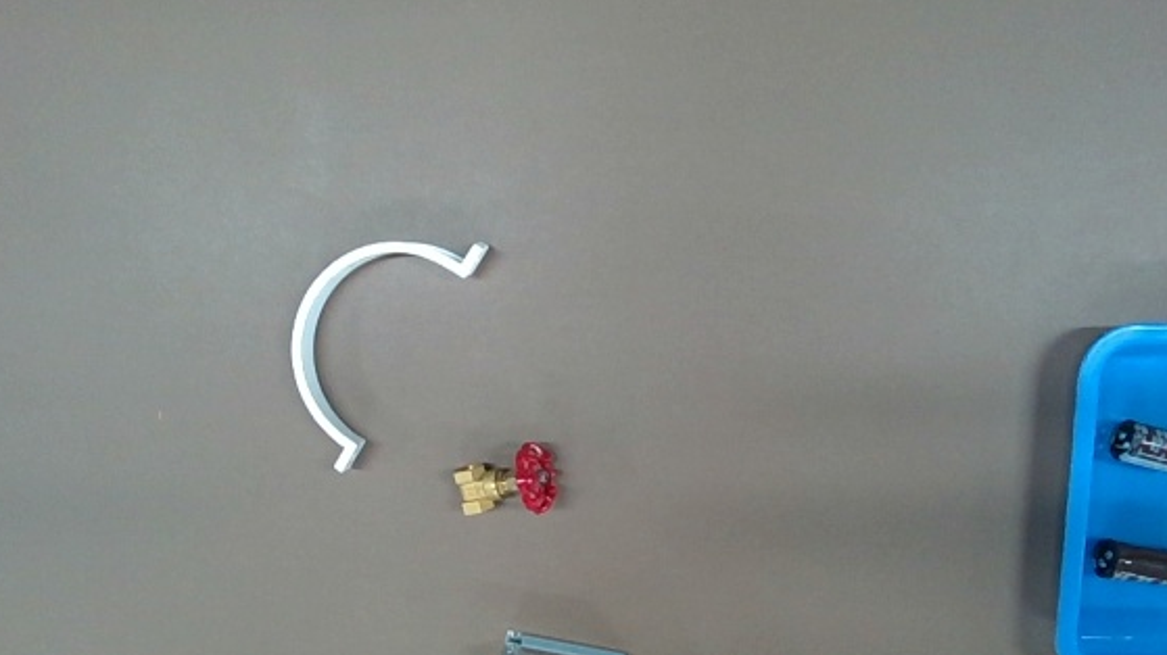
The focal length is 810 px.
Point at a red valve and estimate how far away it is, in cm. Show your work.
Pixel: (537, 476)
Edge pixels: (536, 443), (536, 512)
Size in the image = 512 − 443 = 69 px
Real size ≈ 5.0 cm
Distance = focal length × real size ÷ size in the image = 810 × 5.0 ÷ 69 = 58.7 cm
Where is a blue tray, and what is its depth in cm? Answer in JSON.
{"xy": [1163, 376], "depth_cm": 57.9}
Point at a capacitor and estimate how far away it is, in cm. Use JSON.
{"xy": [1117, 560], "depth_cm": 57.7}
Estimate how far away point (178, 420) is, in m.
0.630
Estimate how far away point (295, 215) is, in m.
0.600
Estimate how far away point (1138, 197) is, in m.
0.564
